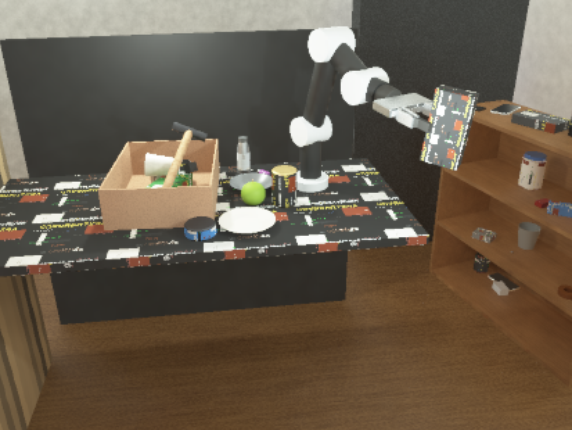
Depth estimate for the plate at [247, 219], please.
The camera is 1.51m from the plate at [247, 219].
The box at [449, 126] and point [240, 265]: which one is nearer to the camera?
It looks like the box at [449, 126] is nearer.
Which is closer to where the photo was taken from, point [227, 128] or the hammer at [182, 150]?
It's the hammer at [182, 150].
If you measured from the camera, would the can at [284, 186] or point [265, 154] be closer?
The closer one is the can at [284, 186].
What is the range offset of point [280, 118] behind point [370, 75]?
The gap is 0.69m.
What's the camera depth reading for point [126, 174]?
Estimated at 1.72m.
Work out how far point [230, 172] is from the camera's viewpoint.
Roughly 1.84m.
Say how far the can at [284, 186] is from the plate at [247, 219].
Roughly 0.15m in a straight line.
